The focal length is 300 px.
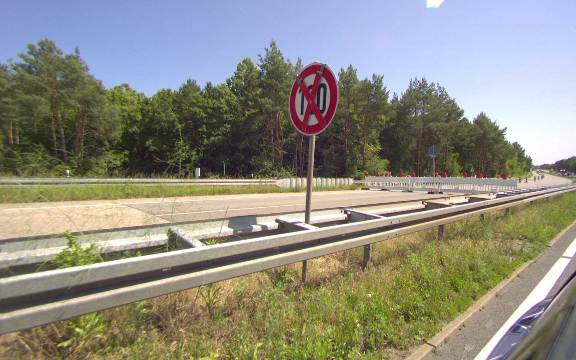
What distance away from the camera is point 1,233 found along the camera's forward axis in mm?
5207

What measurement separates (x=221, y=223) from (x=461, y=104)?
195ft

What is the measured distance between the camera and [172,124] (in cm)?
3829

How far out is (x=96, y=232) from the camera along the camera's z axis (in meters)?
5.48

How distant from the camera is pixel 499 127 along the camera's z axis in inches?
2838

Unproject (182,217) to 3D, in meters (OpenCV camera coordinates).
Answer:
(-2.51, 0.98, 7.38)

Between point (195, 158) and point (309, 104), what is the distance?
35.3 metres

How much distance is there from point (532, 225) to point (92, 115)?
3703 cm

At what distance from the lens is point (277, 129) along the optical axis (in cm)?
3534

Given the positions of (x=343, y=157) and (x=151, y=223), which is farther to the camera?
(x=343, y=157)

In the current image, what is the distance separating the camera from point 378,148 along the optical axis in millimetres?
44395

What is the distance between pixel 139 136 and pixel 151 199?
100.0 ft

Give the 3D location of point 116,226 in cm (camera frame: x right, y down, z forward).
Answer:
(-342, 97, 608)

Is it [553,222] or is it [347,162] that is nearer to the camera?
[553,222]

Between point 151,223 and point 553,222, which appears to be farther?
point 553,222

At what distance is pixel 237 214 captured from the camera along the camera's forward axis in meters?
7.95

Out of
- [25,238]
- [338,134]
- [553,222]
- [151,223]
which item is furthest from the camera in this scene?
[338,134]

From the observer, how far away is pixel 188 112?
39341mm

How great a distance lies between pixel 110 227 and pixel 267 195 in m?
9.87

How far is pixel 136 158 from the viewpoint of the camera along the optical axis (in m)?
42.2

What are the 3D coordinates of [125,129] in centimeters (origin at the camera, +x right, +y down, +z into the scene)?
(-2101, -602, 3948)

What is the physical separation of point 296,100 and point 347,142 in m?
38.6

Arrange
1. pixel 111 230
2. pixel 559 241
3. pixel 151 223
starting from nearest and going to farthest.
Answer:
pixel 111 230 < pixel 151 223 < pixel 559 241
